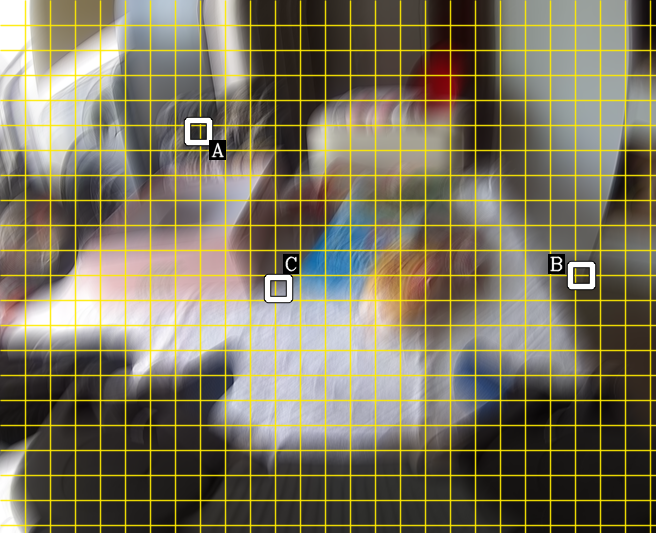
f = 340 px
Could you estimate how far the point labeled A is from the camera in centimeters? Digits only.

50.5

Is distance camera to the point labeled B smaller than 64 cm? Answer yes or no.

No

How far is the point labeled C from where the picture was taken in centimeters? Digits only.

32.1

